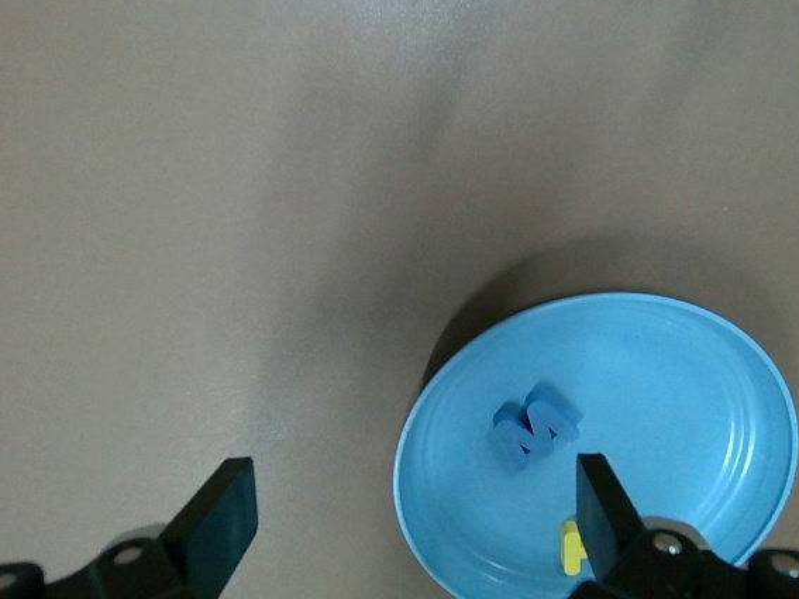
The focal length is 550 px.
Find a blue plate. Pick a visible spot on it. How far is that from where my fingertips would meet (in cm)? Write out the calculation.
Where the fingertips would meet: pixel (417, 461), depth: about 16.4 cm
Blue plate: pixel (674, 395), depth: about 27.5 cm
Forward = object depth - fingertip depth = 27.5 - 16.4 = 11.1 cm
Right of the fingertips: about 12.2 cm
Down from the fingertips: about 0.7 cm
Total distance = sqrt(forward^2 + right^2 + down^2) = sqrt(11.1^2 + 12.2^2 + 0.7^2) = 16.5 cm
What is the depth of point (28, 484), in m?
0.280
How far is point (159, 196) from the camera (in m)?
0.237
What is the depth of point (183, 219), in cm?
24.1
